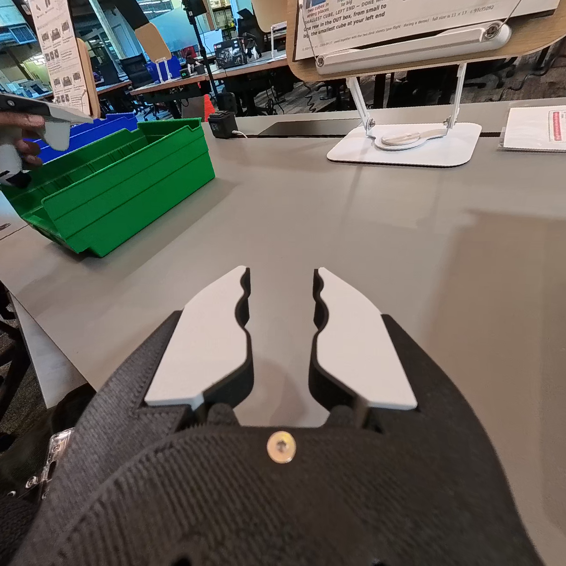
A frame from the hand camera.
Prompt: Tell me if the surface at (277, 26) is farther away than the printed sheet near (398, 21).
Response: Yes

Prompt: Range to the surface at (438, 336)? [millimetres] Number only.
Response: 188

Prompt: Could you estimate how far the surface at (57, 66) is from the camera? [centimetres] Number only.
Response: 90.0

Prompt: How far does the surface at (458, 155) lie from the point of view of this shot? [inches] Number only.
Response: 14.0

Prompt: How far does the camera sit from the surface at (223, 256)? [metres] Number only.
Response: 0.310

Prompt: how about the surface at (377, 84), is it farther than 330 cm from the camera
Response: No

